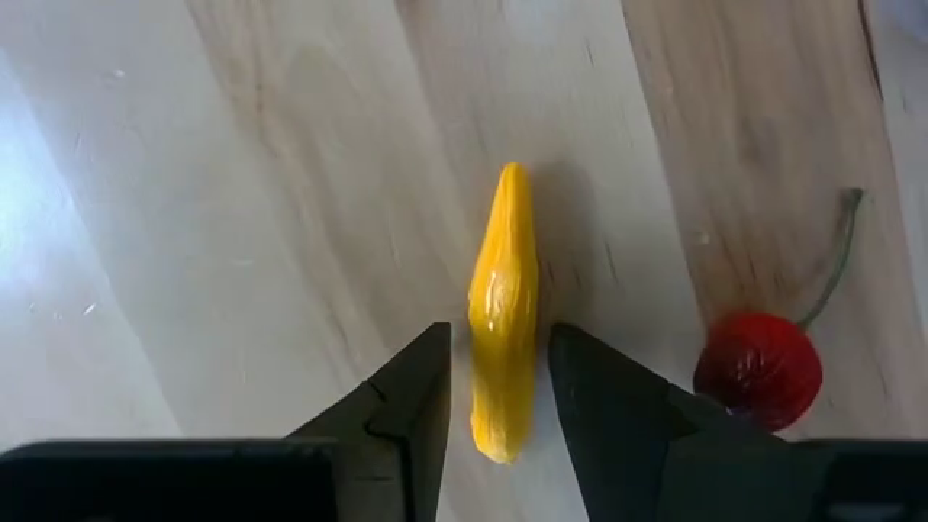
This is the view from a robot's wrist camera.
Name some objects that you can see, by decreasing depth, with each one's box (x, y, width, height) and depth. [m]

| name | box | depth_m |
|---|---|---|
| yellow toy pepper | [468, 164, 71, 299] | 0.096 |
| red cherry | [693, 313, 129, 118] | 0.093 |

